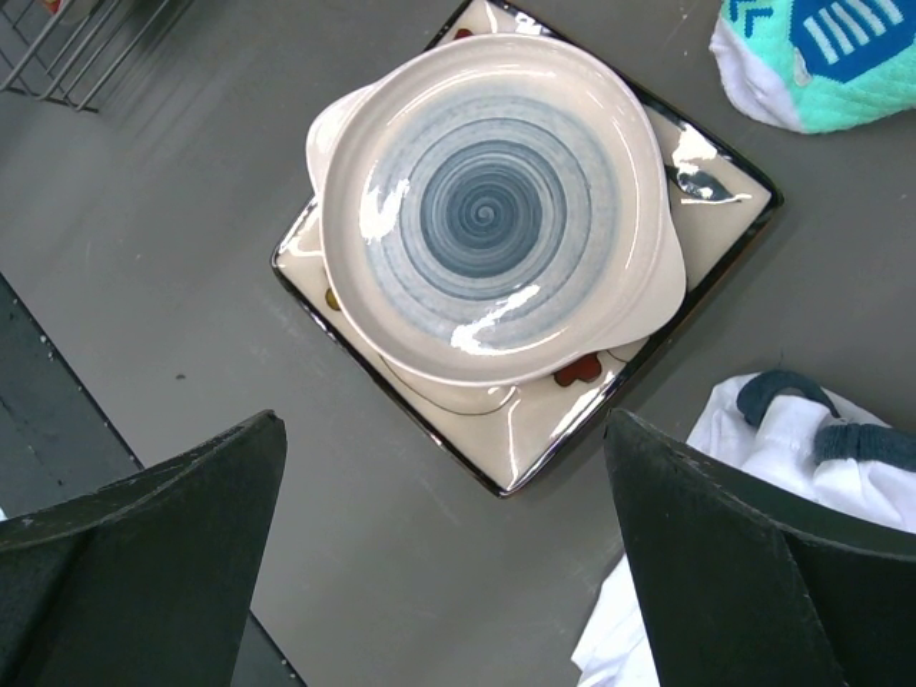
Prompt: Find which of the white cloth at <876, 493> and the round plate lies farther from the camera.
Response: Looking at the white cloth at <876, 493> and the round plate, the one further back is the round plate.

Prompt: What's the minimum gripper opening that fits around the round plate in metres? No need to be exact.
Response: In reality, the round plate is 0.18 m wide.

